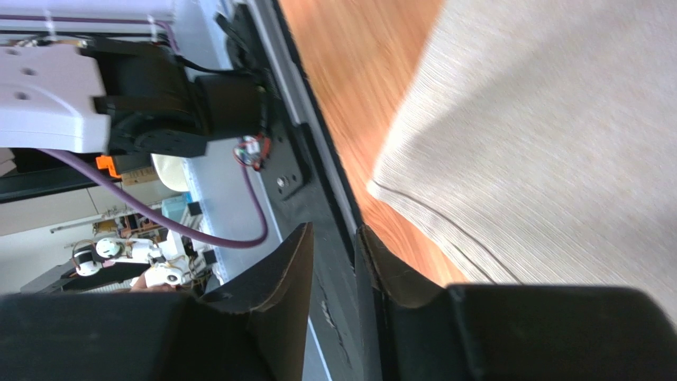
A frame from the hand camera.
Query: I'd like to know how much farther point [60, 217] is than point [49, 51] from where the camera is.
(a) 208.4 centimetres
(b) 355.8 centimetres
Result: (b)
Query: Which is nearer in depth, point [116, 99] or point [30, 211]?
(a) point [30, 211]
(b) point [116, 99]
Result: (b)
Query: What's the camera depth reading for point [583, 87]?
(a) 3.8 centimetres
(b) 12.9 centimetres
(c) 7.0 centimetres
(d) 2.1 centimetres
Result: (b)
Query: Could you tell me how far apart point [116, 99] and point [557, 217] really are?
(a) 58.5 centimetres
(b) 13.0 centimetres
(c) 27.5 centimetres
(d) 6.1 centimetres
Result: (c)
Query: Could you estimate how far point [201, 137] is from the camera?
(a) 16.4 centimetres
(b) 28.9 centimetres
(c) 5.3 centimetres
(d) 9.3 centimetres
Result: (b)
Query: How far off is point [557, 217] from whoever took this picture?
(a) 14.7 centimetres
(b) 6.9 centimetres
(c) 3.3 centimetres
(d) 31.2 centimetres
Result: (a)
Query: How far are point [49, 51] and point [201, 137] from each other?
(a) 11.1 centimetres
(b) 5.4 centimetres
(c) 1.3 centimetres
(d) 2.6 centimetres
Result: (a)
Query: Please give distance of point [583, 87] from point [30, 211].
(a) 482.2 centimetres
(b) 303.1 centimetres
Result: (a)
